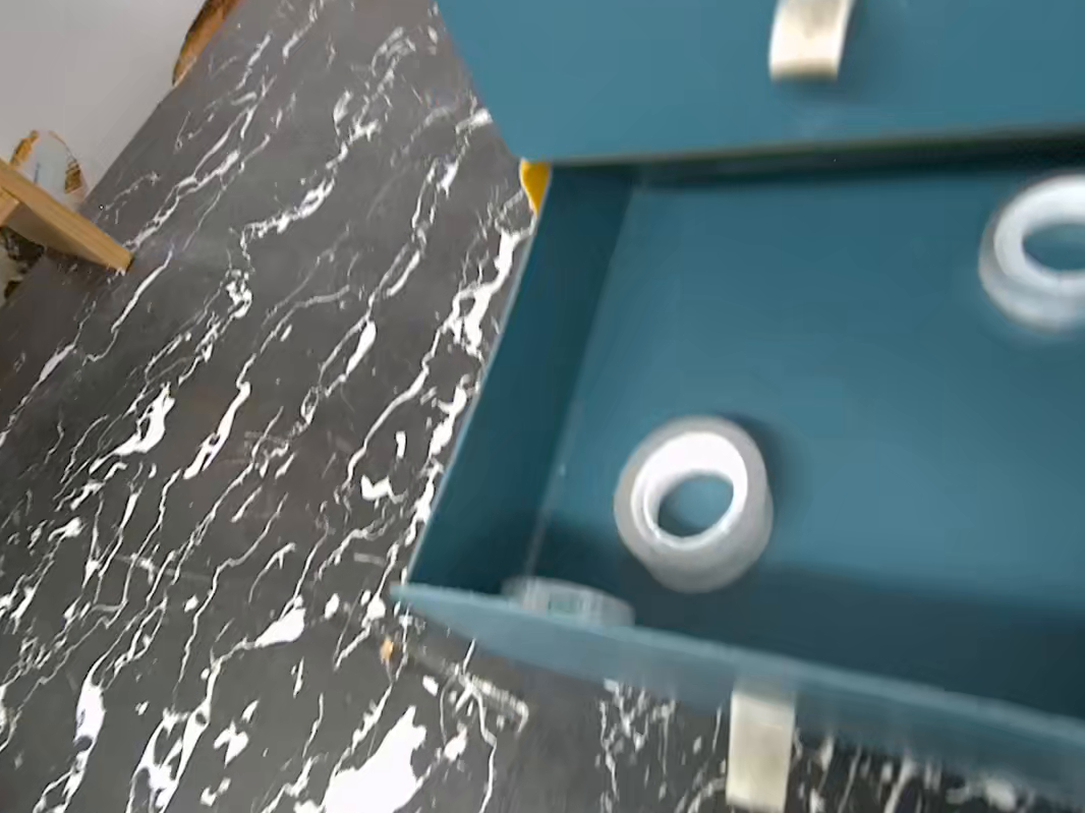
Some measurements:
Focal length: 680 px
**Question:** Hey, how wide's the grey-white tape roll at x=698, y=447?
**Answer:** 4.7 cm

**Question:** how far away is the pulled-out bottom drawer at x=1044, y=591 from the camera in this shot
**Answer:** 18.0 cm

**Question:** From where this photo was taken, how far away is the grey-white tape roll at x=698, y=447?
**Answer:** 22.2 cm

